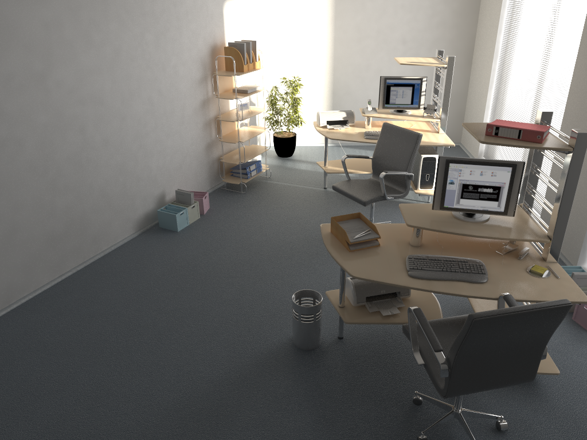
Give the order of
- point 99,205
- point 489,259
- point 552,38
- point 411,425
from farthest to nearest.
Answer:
point 552,38 → point 99,205 → point 489,259 → point 411,425

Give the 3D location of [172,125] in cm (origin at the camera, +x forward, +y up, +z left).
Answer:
(531, 99, 126)

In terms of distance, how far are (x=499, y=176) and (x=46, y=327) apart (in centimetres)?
339

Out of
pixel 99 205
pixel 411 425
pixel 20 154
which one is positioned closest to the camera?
pixel 411 425

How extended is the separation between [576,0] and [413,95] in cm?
175

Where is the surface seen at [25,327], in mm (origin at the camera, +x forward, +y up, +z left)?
(3803, -808, 2005)

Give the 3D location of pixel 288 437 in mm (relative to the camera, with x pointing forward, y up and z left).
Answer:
(2888, -1239, 31)

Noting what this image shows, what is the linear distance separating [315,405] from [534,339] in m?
1.35

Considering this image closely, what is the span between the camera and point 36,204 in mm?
4058

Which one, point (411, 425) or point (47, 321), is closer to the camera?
point (411, 425)

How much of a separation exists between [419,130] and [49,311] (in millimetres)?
4177

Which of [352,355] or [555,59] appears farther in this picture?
[555,59]

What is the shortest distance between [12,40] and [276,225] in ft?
9.22

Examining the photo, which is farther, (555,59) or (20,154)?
(555,59)

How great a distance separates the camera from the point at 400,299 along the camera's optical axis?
3.56m

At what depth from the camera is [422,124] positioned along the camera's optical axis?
237 inches

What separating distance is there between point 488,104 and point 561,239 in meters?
3.96

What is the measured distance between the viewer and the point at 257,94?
688 centimetres

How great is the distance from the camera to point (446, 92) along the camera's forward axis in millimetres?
5484

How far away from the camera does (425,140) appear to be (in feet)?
17.9

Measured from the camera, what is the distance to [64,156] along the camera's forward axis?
4201 millimetres

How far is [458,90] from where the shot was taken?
7319 millimetres

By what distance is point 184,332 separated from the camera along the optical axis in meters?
3.74
